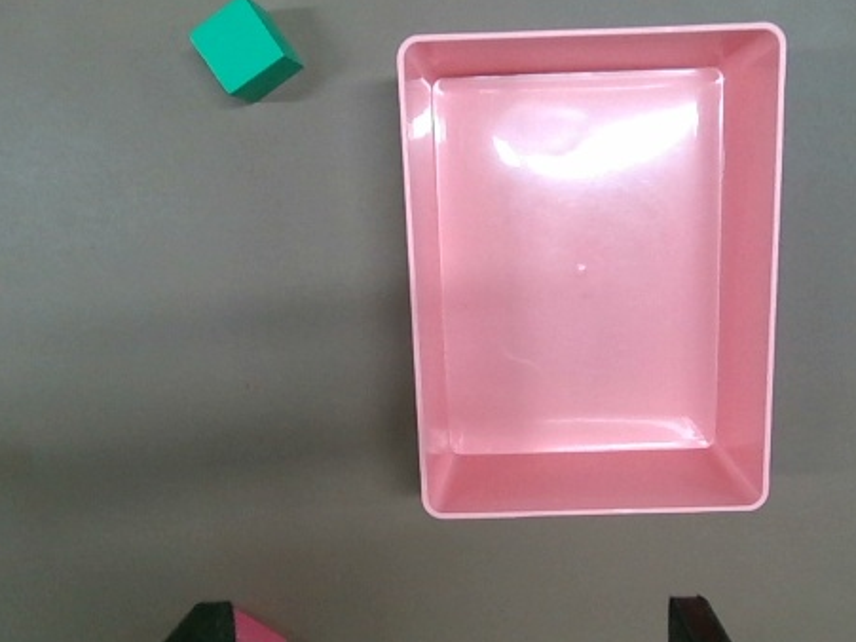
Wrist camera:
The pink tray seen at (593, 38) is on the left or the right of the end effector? Right
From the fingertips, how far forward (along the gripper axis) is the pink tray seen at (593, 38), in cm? 32.0 centimetres
